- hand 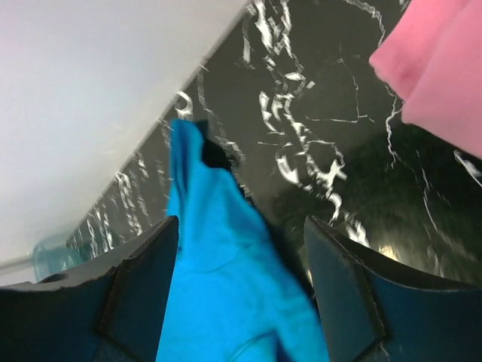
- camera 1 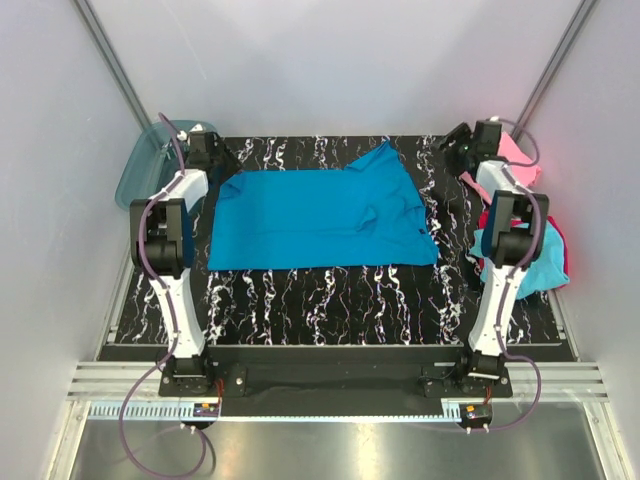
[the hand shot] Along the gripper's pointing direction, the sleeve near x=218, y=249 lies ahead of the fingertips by 0.06 meters.
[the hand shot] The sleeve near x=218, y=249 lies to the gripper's left.
